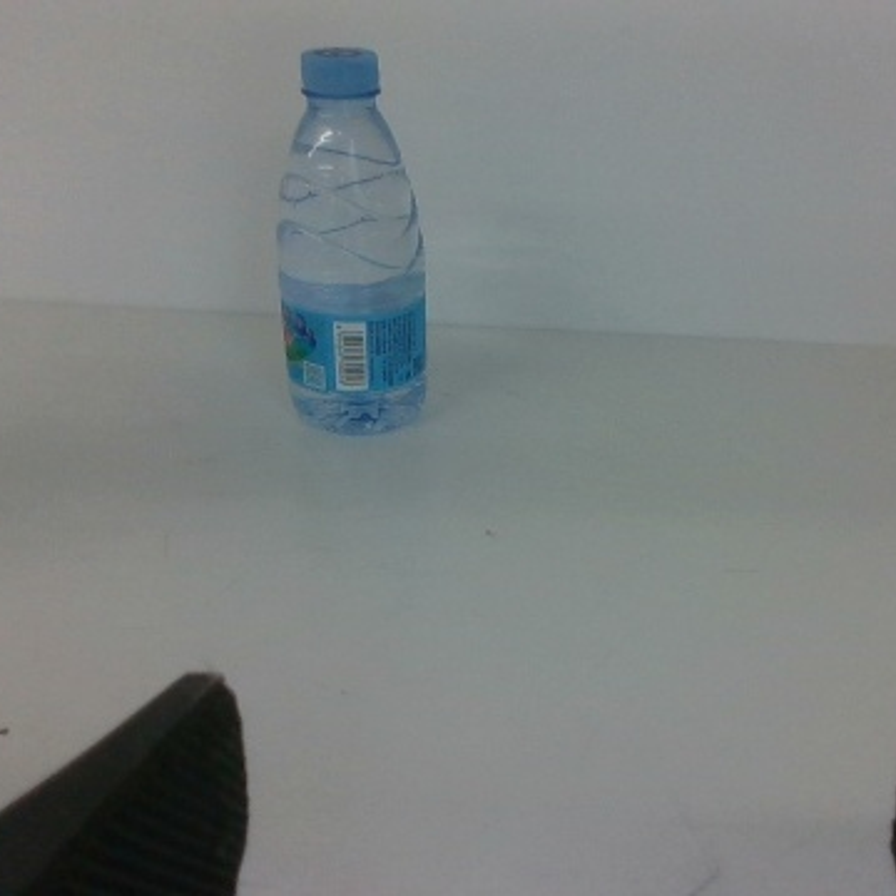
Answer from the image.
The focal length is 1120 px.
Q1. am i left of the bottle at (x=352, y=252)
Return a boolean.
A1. False

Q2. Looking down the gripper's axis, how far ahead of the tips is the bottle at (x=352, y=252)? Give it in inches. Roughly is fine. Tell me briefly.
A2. About 15 inches along the axis.

